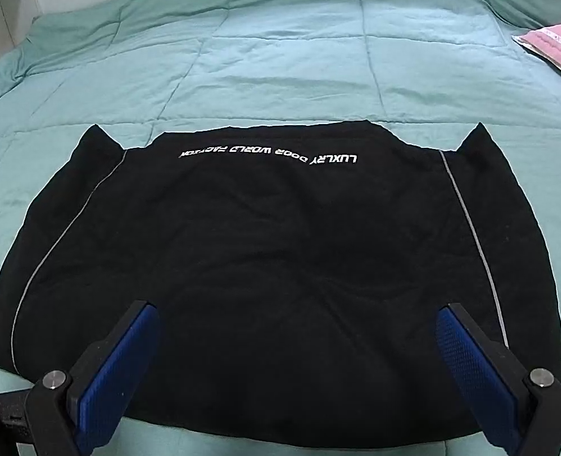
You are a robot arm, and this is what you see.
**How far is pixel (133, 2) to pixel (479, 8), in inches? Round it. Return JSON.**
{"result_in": 40}

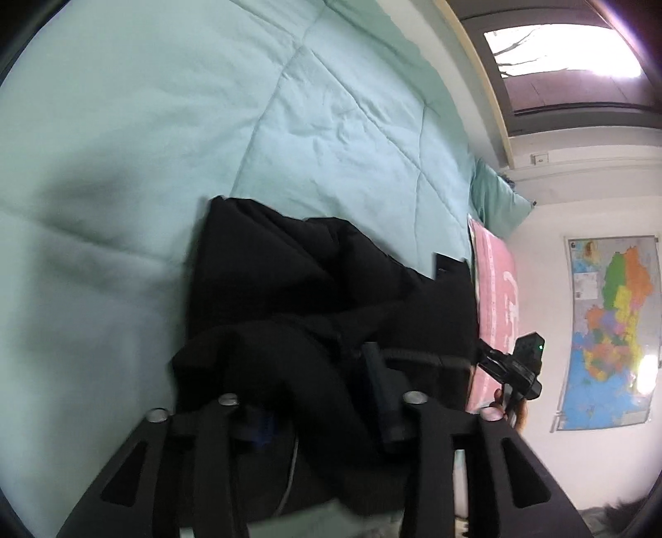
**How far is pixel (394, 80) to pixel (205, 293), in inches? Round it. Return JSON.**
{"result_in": 21}

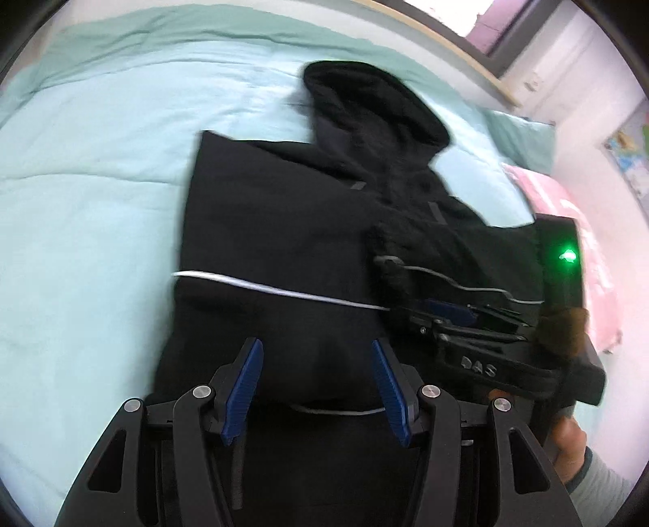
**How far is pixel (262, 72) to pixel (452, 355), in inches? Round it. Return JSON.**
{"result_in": 20}

